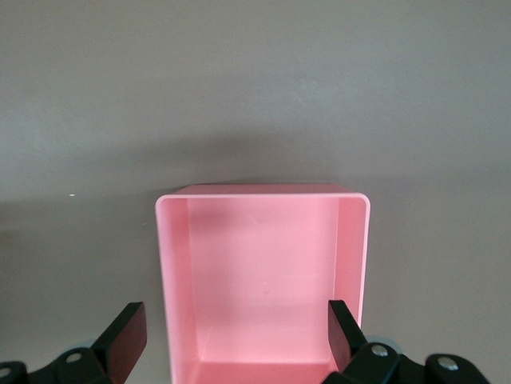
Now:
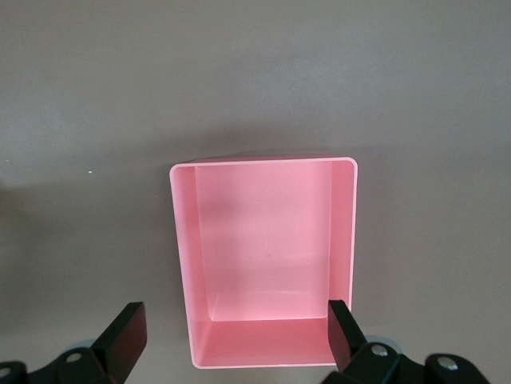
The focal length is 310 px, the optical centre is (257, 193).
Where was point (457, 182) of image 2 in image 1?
[479, 218]
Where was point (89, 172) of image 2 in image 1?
[71, 195]
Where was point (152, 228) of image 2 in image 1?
[139, 258]
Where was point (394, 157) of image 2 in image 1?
[409, 189]
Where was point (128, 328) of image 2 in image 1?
on the gripper
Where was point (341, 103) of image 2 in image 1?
[351, 128]
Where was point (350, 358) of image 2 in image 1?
on the gripper
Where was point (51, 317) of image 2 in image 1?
[23, 352]
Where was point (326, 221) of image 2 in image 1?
[332, 257]
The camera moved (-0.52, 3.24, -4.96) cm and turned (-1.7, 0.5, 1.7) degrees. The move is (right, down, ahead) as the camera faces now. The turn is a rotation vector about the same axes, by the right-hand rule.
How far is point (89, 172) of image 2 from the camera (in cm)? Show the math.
Same point in image 1: (71, 195)
Lens distortion: small
With the camera's turn undone = (71, 195) rotated by (1.7, -0.5, -1.7) degrees = (67, 191)
Shift in x = 67 - 89 = -22 px
Pixels from centre = 67 - 257 = -190 px
Depth = (focal length * move right - pixels from centre * move ahead) / shift = (310 * (-0.52) - (-190) * (-4.96)) / (-22) = (-161.2 - 942.4) / (-22) = -1103.6 / (-22) = 50.2 cm
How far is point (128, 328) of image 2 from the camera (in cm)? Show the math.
Same point in image 1: it moves with the camera, so can't triangulate
Depth by eye: about 12.8 cm
